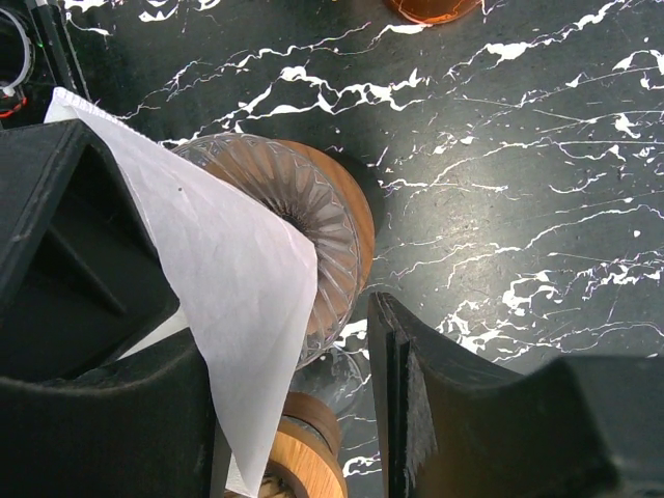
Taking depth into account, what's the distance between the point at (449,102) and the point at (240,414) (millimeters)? approx. 281 millimeters
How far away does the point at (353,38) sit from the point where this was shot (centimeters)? approx. 31.3 centimeters
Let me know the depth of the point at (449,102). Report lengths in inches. approx. 12.3 inches
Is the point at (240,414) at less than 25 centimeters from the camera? yep
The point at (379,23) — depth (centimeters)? approx. 30.8 centimeters
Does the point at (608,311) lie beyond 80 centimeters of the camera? nope
